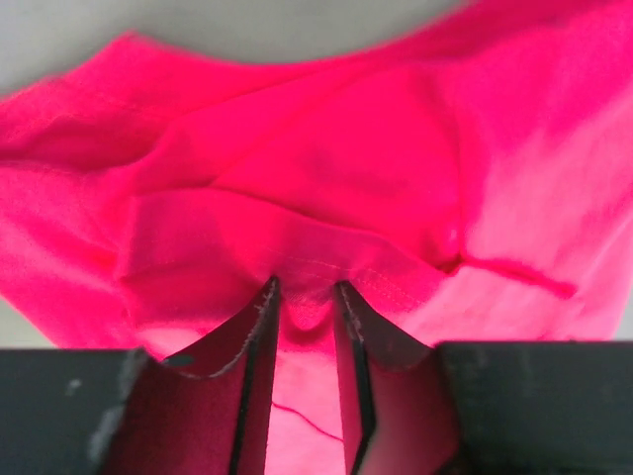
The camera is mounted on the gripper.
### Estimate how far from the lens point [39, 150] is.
11.3 cm

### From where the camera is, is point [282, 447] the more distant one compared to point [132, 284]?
Yes

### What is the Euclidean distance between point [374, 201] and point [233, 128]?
5.1 cm

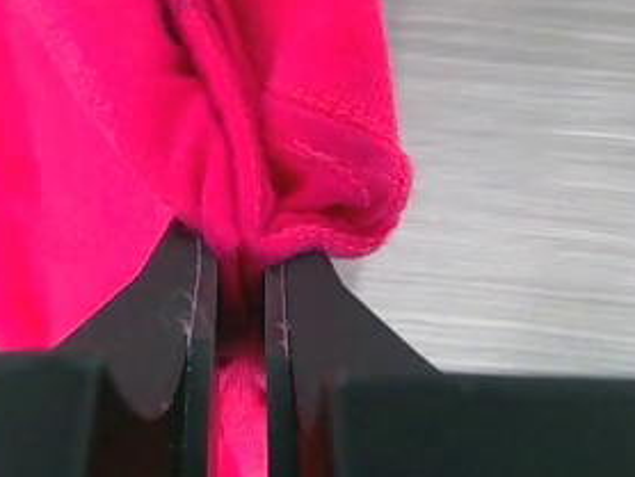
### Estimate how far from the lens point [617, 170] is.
30.6 cm

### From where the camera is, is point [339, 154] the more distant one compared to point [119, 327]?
Yes

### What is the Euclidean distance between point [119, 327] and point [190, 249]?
2.8 cm

